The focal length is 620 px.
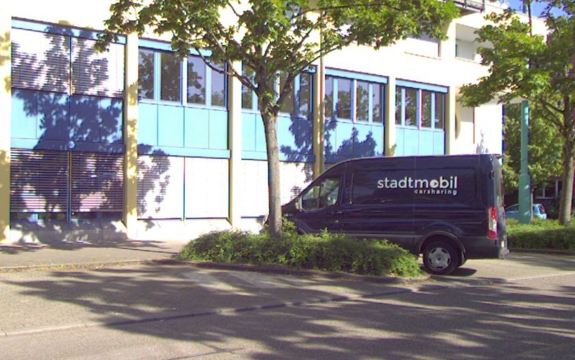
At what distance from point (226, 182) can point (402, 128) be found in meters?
9.62

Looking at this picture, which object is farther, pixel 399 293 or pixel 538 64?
pixel 538 64

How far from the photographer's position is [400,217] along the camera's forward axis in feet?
46.0

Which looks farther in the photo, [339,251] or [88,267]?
[339,251]

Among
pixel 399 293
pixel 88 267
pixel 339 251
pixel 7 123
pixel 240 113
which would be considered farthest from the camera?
pixel 240 113

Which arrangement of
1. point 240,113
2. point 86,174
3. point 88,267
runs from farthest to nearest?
point 240,113, point 86,174, point 88,267

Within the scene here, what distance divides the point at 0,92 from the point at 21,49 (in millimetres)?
1419

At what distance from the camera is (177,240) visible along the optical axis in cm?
1679

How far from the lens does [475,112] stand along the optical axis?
3720 cm

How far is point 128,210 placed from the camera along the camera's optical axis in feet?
60.2

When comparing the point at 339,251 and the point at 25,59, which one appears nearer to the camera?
the point at 339,251

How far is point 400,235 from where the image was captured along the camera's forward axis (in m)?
14.0

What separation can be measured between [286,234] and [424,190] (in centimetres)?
304

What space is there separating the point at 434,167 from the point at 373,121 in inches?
496

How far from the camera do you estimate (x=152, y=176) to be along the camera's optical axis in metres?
19.1

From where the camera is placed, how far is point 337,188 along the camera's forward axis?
47.8 feet

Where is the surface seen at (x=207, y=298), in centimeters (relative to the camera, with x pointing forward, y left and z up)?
(909, 119, -170)

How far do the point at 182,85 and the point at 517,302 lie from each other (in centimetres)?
1300

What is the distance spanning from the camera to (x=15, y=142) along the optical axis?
52.5 ft

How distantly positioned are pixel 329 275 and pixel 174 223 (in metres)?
8.47

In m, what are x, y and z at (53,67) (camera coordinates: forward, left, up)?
(16.92, 6.70, 3.12)

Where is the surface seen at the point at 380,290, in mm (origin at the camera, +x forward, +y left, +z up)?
(11014, -1550, -1813)

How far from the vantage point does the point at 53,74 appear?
55.5 ft
